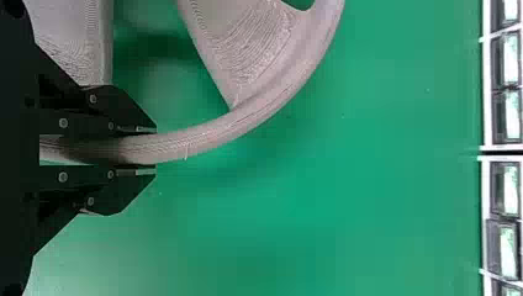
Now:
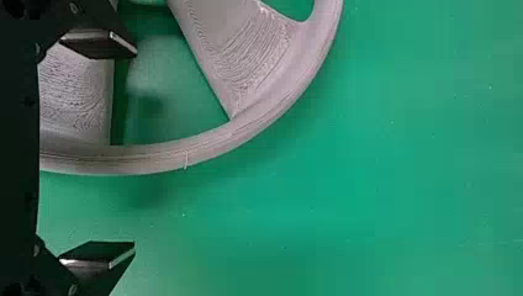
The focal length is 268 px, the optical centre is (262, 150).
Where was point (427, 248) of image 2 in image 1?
[375, 225]
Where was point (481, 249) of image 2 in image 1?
[420, 226]
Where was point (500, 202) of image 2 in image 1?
[437, 187]
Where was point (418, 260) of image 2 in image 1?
[367, 236]
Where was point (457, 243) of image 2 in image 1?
[400, 221]
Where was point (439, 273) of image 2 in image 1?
[385, 246]
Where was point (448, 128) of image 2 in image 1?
[396, 123]
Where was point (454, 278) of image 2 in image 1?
[397, 250]
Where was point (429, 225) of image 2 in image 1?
[378, 205]
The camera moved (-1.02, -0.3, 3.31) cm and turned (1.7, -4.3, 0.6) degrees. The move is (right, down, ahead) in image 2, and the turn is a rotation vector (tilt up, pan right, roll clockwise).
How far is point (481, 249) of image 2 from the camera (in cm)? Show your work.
Same point in image 1: (420, 226)
Lens distortion: small
Corrected for the turn = (420, 226) rotated by (-1.7, 4.3, -0.6) degrees = (451, 237)
Shift in x = 451 − 481 = -30 px
Pixels from centre = 451 − 262 = 189 px
Depth = (focal length × move right − pixels from centre × move ahead) ÷ shift = (268 × (-1.02) − 189 × 3.31) ÷ (-30) = (-273.36 − 625.59) ÷ (-30) = -898.95 ÷ (-30) = 30.0 cm
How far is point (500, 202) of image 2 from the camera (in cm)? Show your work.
Same point in image 1: (437, 187)
Lens distortion: small
Corrected for the turn = (437, 187) rotated by (-1.7, 4.3, -0.6) degrees = (469, 195)
Shift in x = 469 − 500 = -31 px
Pixels from centre = 469 − 262 = 207 px
Depth = (focal length × move right − pixels from centre × move ahead) ÷ shift = (268 × (-1.02) − 207 × 3.31) ÷ (-31) = (-273.36 − 685.17) ÷ (-31) = -958.53 ÷ (-31) = 30.9 cm
